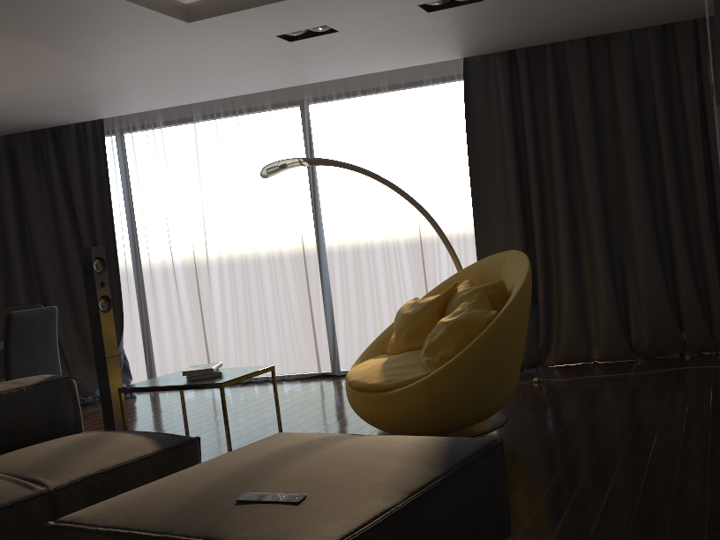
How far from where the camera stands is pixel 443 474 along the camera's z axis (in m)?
2.38

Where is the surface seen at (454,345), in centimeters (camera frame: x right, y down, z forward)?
(50, 40, 410)

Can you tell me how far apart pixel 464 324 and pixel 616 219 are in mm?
2409

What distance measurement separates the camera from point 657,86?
557cm

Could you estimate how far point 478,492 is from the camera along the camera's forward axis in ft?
8.16

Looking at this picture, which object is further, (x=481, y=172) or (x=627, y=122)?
(x=481, y=172)

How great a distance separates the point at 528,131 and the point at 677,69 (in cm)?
120

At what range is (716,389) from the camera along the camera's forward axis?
15.1ft

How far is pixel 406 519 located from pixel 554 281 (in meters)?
4.23

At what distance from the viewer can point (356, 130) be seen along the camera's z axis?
6819mm

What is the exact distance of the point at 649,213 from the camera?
18.7ft

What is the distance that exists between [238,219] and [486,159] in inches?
96.6

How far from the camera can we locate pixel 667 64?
18.4ft

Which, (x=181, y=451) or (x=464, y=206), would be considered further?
(x=464, y=206)

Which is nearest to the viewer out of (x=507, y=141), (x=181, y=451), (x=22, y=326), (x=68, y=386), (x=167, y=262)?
(x=181, y=451)

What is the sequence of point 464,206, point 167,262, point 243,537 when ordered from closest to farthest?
point 243,537 < point 464,206 < point 167,262

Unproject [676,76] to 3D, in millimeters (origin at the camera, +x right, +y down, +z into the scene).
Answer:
(2367, -1459, 5611)

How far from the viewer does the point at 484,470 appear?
2.56 meters

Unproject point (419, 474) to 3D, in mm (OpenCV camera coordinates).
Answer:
(181, 625, 2357)

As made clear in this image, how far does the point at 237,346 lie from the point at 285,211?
1.34 m

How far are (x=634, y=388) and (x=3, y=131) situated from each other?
585 cm

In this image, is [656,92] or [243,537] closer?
[243,537]

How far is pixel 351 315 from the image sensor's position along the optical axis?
6.96m
